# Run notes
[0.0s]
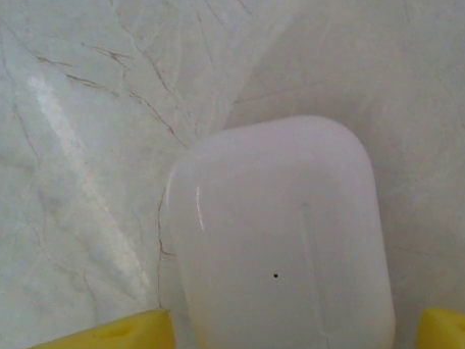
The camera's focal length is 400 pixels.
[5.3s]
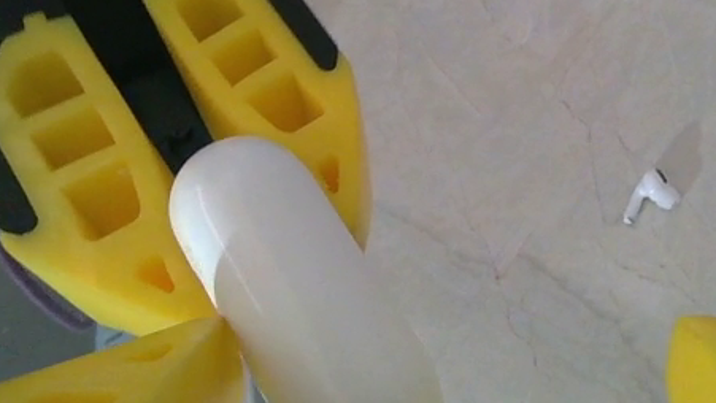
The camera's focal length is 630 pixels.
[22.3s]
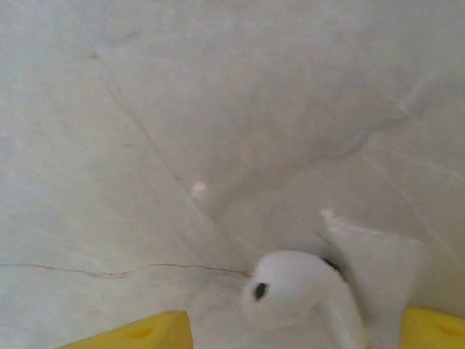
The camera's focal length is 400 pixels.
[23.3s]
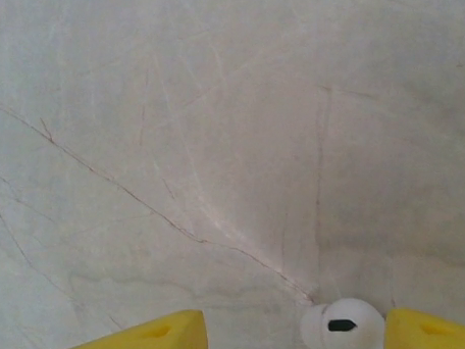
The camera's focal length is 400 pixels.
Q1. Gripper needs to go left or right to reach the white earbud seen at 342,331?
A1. right

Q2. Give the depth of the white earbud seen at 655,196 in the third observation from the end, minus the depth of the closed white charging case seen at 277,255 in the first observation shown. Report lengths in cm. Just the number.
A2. 24.5

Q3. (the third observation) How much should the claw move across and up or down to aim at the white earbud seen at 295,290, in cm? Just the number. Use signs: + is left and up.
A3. (0.0, 1.3)

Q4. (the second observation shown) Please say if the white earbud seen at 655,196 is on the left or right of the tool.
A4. right

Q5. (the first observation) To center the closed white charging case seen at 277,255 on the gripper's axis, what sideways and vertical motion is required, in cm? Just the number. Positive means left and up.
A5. (0.3, 2.3)

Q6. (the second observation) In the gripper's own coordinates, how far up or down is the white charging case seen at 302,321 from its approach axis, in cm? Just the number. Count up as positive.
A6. 1.0

